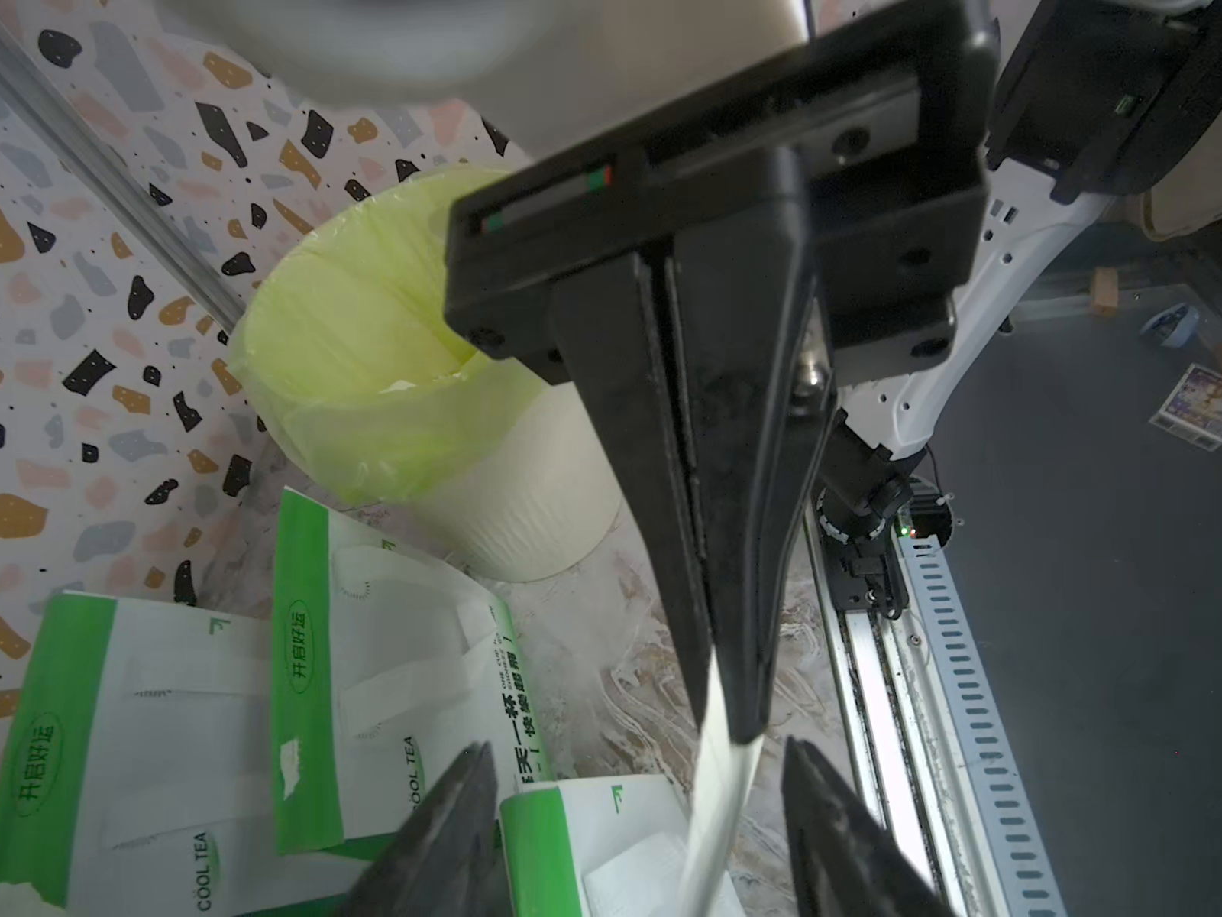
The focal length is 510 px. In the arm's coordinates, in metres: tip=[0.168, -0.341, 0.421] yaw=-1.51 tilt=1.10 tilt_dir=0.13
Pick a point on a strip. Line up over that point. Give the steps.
Strip: pixel (716, 801)
Spot straight below the gripper: (714, 853)
Gap right in the picture ≈ 0.013 m
Gap up in the picture ≈ -0.006 m, ignoring height (the point only appears above the landing spot because of the viewpoint)
Picture right, in the arm's axes = (cos(yaw), sin(yaw)) = (cos(-1.51), sin(-1.51)) = (0.061, -0.998)
Picture up, in the arm's axes = (-sin(yaw), cos(yaw)) = (0.998, 0.061)
Move = gap right × picture right + gap up × picture up = 0.013 × (0.061, -0.998) + (-0.006) × (0.998, 0.061) = (-0.005, -0.013) m
Target = tip + move = (0.168, -0.341) + (-0.005, -0.013) = (0.163, -0.354) m
Length of the move = √((-0.005)² + (-0.013)²) = 0.014 m
Lined up before the move (within 0.02 m)? 0.014 < 0.02, so yes
